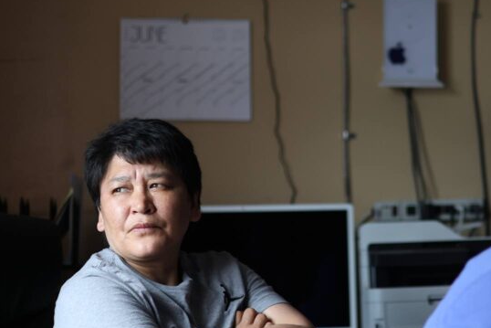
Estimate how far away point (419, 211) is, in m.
3.074
